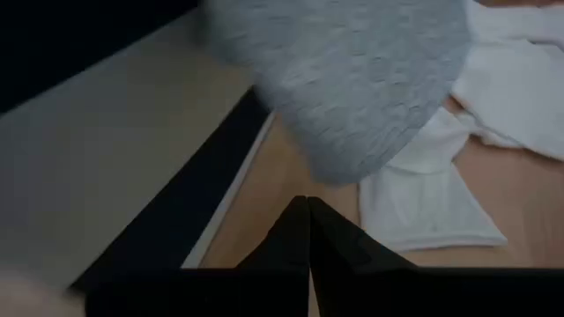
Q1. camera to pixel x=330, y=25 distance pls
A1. 0.085m.

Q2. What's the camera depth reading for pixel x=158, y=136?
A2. 0.120m.

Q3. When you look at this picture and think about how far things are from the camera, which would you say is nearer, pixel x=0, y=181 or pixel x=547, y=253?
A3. Pixel x=0, y=181.

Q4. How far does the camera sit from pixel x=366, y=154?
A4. 0.097m.

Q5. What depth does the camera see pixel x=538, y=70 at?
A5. 0.282m.

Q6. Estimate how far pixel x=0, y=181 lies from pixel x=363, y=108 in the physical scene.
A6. 0.105m.

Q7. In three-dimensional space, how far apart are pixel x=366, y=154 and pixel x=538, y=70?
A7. 0.306m.

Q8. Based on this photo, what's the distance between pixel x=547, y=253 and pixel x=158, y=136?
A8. 0.236m.

